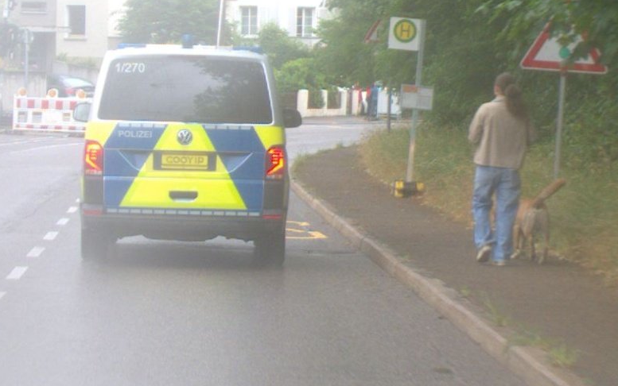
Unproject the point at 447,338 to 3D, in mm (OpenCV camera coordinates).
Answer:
(891, 931, 17639)

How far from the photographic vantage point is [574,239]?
2338cm

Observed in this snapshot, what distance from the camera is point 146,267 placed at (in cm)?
2358

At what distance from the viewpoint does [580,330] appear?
1683 centimetres

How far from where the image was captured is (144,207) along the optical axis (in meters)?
23.3

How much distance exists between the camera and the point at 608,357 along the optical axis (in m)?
14.9

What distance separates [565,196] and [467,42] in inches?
544

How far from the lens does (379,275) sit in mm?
23617

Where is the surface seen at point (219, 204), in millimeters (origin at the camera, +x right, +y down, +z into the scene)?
(-769, 97, 23269)

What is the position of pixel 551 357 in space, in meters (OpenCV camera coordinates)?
(1.32, 0.89, 14.99)

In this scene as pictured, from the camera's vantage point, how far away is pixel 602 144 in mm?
30310

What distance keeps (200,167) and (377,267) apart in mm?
2341

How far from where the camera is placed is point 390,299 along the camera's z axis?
20640mm

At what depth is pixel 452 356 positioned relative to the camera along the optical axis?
53.9ft

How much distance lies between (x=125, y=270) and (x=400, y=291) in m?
2.98
